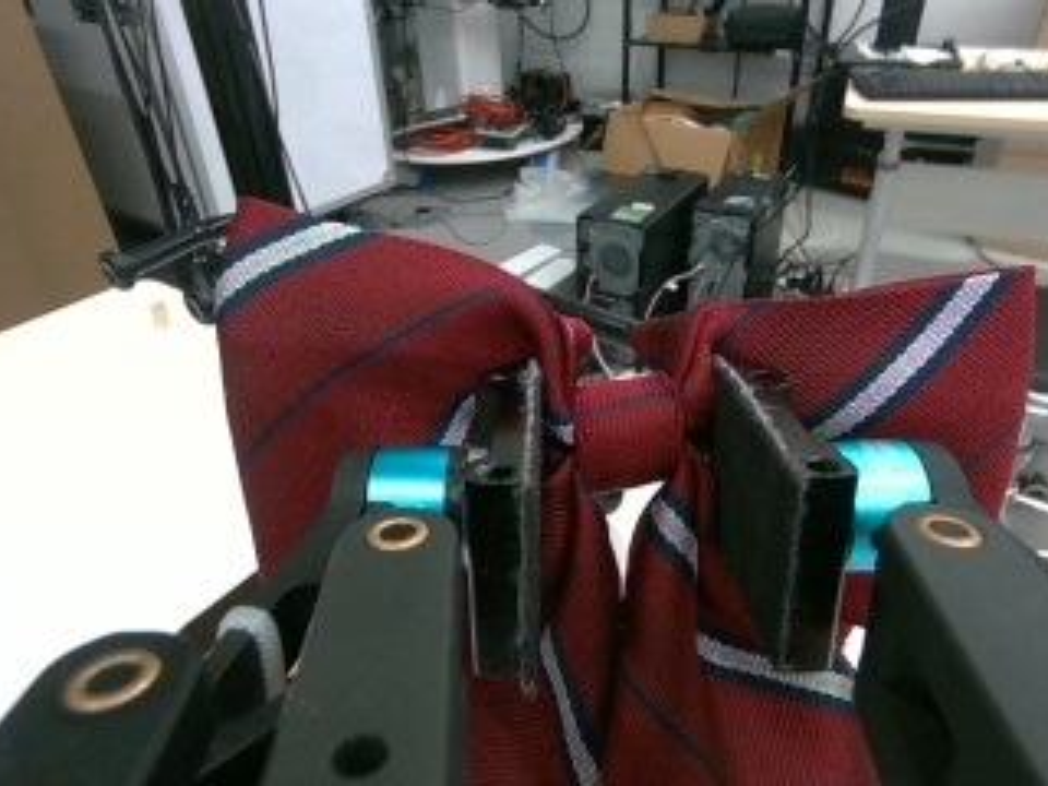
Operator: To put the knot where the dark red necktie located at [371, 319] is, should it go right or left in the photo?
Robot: Left
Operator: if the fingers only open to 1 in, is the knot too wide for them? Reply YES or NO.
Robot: NO
